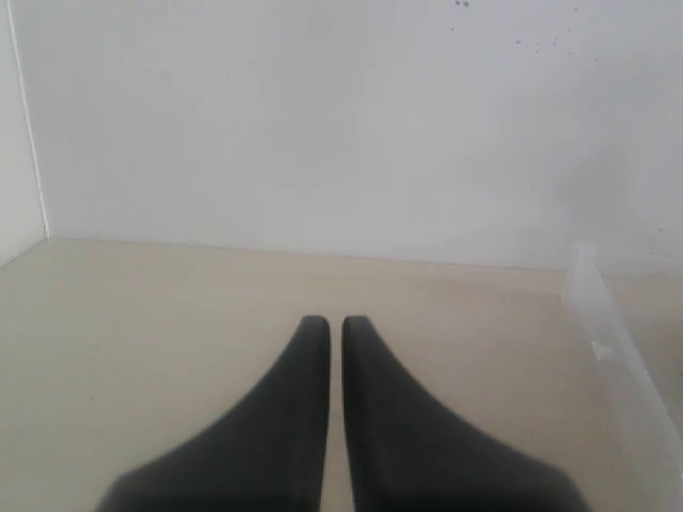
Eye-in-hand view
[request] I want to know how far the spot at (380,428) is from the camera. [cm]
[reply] 7.1 centimeters.
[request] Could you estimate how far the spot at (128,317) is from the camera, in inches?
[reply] 21.2 inches.
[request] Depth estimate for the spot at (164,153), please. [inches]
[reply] 25.0 inches.
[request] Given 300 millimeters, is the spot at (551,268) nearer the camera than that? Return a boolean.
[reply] False
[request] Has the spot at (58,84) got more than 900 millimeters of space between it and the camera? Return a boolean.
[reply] False
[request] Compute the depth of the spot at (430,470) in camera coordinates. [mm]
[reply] 58 millimeters.
